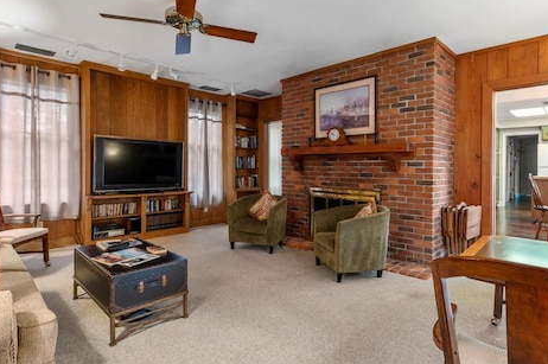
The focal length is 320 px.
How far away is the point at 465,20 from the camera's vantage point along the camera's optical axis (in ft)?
9.64

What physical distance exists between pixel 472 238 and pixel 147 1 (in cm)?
405

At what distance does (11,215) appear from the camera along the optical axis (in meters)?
3.64

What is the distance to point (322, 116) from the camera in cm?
446

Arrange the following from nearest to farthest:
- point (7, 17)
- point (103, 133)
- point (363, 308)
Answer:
1. point (363, 308)
2. point (7, 17)
3. point (103, 133)

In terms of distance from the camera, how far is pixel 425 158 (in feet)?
11.5

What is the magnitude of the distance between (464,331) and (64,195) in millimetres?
4571

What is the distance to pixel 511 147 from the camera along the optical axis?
10.2 metres

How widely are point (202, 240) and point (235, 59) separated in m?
2.55

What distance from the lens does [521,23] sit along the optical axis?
117 inches

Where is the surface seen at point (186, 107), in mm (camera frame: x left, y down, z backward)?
(1429, -1235, -5309)

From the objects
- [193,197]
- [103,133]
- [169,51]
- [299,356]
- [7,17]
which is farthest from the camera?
[193,197]

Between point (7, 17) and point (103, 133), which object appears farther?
point (103, 133)

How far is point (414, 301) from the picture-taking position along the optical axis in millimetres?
2613

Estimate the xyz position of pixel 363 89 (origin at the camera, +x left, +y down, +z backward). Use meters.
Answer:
(-1.12, -1.16, -3.99)

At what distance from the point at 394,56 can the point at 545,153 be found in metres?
7.43

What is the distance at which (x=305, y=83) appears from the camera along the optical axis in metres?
4.68

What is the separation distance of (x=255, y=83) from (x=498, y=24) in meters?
3.32

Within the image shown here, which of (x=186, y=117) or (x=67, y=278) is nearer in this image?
(x=67, y=278)

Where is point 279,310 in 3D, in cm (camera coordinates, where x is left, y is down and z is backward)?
(-4, 96, -247)

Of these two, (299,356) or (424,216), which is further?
(424,216)

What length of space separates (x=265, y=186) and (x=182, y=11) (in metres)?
4.38

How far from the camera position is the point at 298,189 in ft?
16.0
